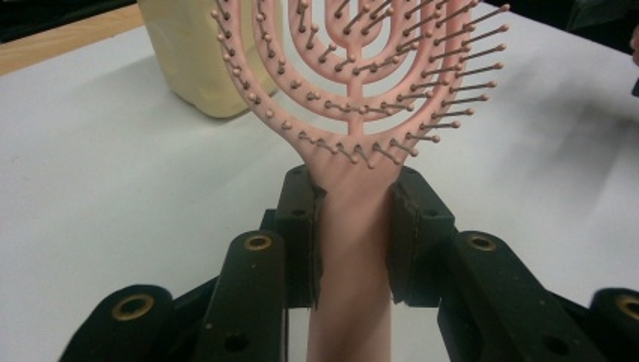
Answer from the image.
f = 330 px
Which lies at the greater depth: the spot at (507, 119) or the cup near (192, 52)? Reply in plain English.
Of the spot at (507, 119) and the cup near (192, 52), the more distant from the viewpoint is the spot at (507, 119).

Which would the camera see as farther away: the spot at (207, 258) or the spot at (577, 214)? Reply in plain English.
Of the spot at (207, 258) and the spot at (577, 214), the one with the larger depth is the spot at (577, 214).

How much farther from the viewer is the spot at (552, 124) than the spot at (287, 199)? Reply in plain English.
The distance from the camera to the spot at (552, 124) exceeds that to the spot at (287, 199) by 21.6 cm.

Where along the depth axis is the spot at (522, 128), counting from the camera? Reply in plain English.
From the viewpoint of this photo, the spot at (522, 128) is 29.2 cm away.

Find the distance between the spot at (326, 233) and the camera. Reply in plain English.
Looking through the camera, the spot at (326, 233) is about 9.0 cm away.

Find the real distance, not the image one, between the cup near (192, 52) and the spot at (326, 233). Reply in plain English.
The real-world distance between the cup near (192, 52) and the spot at (326, 233) is approximately 18.7 cm.

